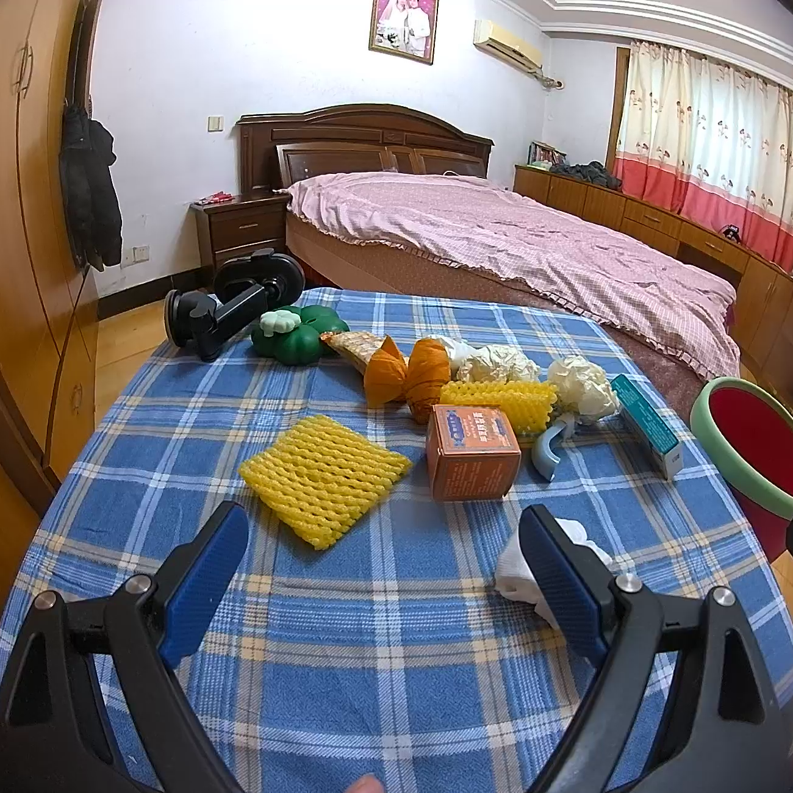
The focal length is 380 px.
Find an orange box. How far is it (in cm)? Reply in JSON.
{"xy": [473, 447], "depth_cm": 20.8}
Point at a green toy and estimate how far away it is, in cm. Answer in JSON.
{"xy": [293, 348], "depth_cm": 32.9}
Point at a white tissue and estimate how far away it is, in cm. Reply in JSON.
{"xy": [588, 394], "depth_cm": 26.1}
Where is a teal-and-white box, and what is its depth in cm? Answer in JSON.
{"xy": [645, 422], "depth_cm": 24.3}
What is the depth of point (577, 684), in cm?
13.2
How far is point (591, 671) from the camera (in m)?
0.137
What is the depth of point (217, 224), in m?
1.501
